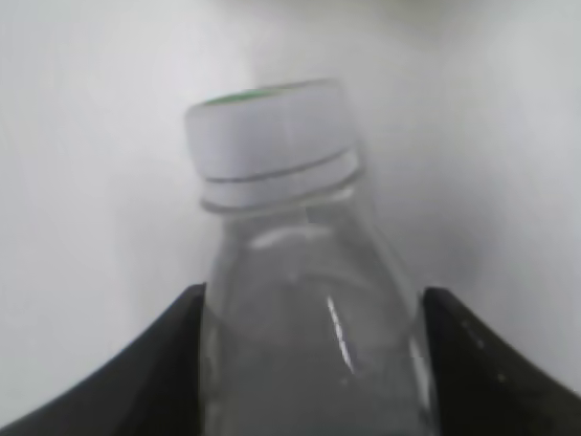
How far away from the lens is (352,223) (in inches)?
6.23

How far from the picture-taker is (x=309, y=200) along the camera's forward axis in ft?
0.51

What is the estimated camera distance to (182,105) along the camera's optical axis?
6.09 inches

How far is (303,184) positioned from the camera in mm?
154

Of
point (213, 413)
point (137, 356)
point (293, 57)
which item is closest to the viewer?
point (137, 356)

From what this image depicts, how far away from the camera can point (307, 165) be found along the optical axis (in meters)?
0.15

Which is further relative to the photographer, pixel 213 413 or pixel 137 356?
pixel 213 413

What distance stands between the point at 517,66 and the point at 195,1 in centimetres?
9.7

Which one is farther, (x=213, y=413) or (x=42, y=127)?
(x=42, y=127)

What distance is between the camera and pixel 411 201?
160mm

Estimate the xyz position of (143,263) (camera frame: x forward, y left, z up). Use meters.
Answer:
(0.166, 0.046, -0.014)

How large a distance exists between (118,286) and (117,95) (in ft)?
0.20

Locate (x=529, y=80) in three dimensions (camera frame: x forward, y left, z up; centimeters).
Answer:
(15.1, -7.1, 4.1)

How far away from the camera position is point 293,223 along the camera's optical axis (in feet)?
0.52

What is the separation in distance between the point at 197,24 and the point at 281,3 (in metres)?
0.03

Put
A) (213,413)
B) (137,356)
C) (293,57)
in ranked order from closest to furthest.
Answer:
(137,356) → (213,413) → (293,57)

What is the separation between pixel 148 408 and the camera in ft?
0.25

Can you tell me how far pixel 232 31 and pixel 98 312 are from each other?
0.321 ft

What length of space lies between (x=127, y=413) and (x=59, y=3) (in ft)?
0.41

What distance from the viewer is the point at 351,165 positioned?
15.5cm

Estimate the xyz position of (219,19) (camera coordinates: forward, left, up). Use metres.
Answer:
(0.148, 0.021, 0.058)

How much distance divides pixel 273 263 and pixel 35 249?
0.08m
